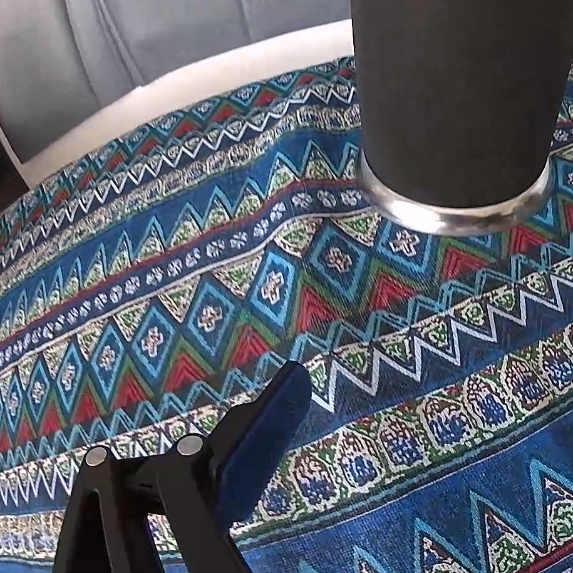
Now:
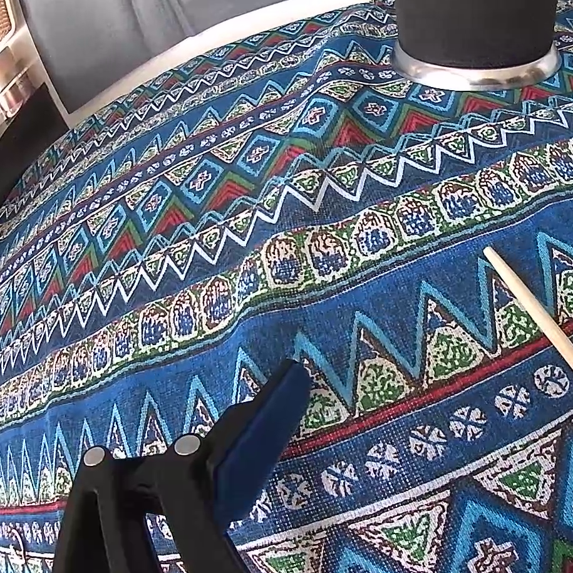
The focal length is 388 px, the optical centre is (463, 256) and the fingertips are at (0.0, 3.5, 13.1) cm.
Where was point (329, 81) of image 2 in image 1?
[284, 220]
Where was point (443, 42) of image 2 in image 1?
[419, 172]
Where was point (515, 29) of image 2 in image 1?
[506, 159]
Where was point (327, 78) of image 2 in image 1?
[281, 215]
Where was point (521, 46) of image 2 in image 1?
[513, 177]
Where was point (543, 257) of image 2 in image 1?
[535, 488]
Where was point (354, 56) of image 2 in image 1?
[312, 169]
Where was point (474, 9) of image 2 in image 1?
[459, 138]
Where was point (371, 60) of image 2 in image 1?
[332, 172]
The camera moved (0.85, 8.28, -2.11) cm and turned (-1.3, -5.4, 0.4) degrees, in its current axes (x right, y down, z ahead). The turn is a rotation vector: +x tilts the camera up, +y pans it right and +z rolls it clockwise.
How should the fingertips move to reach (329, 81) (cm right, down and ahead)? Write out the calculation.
In image 1: (284, 220)
Lens distortion: too large to triangulate
Estimated depth ~ 20.9 cm
Right of the camera ~ -8.2 cm
Down from the camera ~ -10.7 cm
Offset = (right, down, depth) - fingertips = (-8.2, -10.7, 20.9) - (0.0, 3.5, 13.1) = (-8.2, -14.2, 7.8) cm
If I closed now, would that point be between the fingertips? no
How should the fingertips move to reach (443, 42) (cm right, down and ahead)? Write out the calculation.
In image 1: (419, 172)
Lens distortion: too large to triangulate
Estimated depth ~ 20.0 cm
Right of the camera ~ -1.2 cm
Down from the camera ~ -12.4 cm
Offset = (right, down, depth) - fingertips = (-1.2, -12.4, 20.0) - (0.0, 3.5, 13.1) = (-1.2, -15.9, 6.9) cm
If I closed now, would that point be between the fingertips? no
